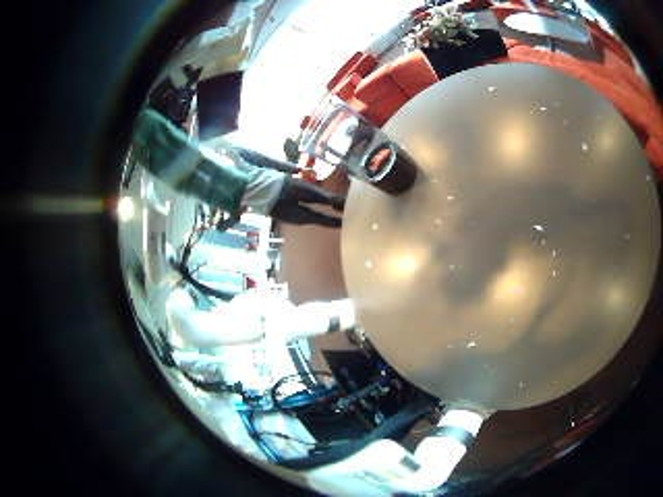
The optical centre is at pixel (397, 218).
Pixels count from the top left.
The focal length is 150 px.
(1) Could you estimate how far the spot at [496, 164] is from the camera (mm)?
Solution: 268 millimetres
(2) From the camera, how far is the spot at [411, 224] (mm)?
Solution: 363 millimetres
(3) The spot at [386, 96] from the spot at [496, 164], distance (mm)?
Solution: 1504 millimetres
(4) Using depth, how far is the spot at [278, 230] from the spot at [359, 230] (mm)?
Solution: 5286 millimetres
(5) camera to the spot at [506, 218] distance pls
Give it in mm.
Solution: 240 millimetres
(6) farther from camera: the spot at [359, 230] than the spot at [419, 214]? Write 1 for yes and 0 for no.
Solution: 1
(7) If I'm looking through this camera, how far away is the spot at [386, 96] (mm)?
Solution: 1264 millimetres
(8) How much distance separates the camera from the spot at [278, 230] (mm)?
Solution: 4227 millimetres
